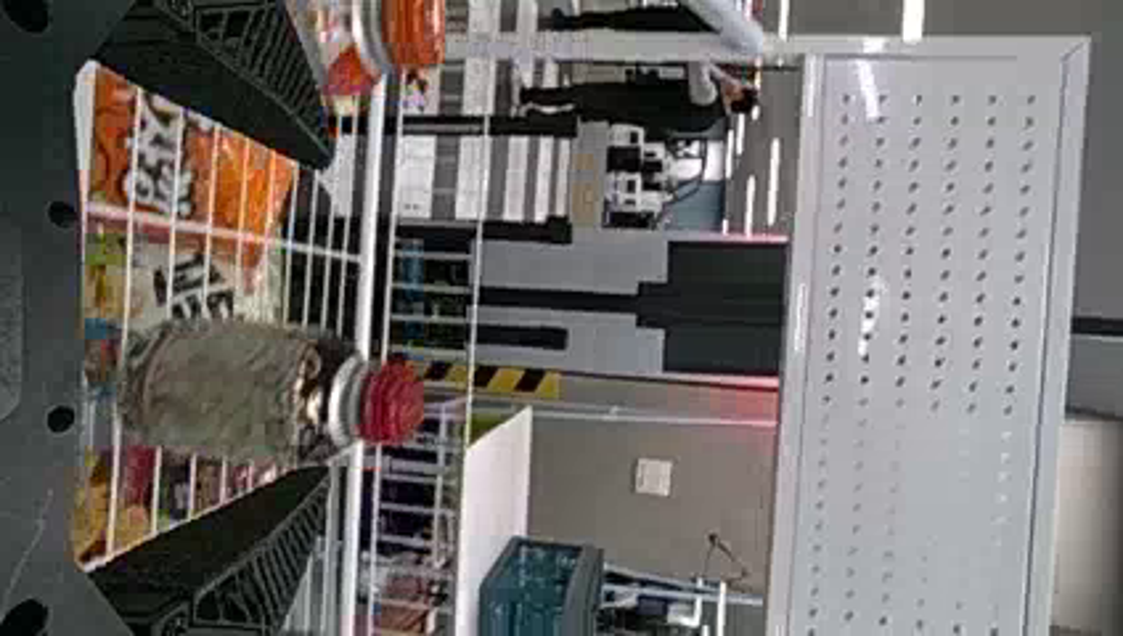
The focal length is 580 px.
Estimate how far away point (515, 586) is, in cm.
129.4
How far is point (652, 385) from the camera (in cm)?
210.9
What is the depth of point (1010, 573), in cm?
40.6
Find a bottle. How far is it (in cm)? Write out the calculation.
Position in the image: (244, 390)
Edge pixels: (117, 392), (422, 392)
Span in pixels = 422 - 117 = 305 px
Physical span ≈ 13.3 cm
Distance from the camera = focal length * physical span / span in pixels = 580 * 13.3 / 305 = 25.3 cm
